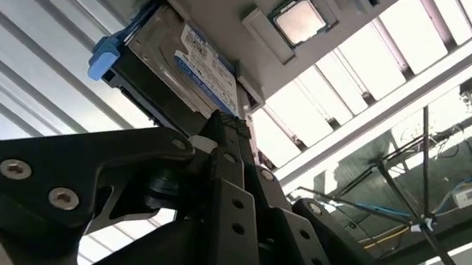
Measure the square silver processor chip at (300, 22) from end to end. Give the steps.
Physical span ≈ 3.3 cm
Edge pixels: (287, 4), (311, 36)
Apparent span = √((311 - 287)² + (36 - 4)²) = 40 px
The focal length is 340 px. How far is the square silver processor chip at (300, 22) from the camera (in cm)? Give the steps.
Depth = focal length · physical span / apparent span = 340 · 3.3 / 40 = 28.1 cm
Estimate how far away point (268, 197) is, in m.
0.11
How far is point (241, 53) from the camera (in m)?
0.30
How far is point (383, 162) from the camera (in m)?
1.31
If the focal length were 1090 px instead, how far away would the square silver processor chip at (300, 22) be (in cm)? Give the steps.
Depth = focal length · physical span / apparent span = 1090 · 3.3 / 40 = 89.9 cm
